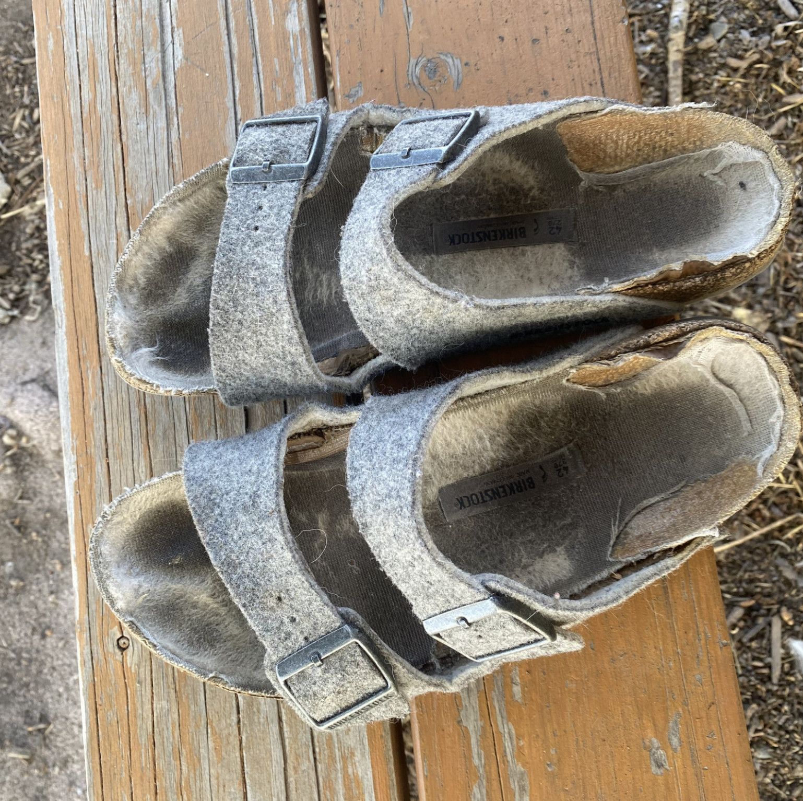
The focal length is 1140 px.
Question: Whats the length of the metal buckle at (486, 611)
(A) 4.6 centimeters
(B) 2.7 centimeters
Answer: A

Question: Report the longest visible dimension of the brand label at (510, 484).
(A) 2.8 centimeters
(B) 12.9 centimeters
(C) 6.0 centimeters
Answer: C

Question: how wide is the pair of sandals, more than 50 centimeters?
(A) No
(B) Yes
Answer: A

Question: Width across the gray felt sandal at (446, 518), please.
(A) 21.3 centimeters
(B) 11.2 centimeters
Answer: B

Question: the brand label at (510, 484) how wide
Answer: 1.4 centimeters.

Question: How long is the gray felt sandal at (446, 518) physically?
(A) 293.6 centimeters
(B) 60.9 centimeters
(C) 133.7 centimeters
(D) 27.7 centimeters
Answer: D

